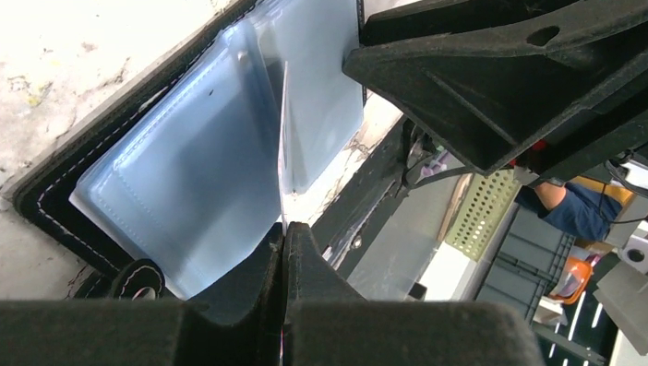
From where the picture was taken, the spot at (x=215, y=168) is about 0.138m away.
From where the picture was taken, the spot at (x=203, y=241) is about 0.148m away.
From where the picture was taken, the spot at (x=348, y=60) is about 0.178m away.
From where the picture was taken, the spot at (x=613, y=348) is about 2.386m away.
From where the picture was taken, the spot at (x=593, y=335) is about 2.469m away.
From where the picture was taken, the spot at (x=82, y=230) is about 0.107m away.
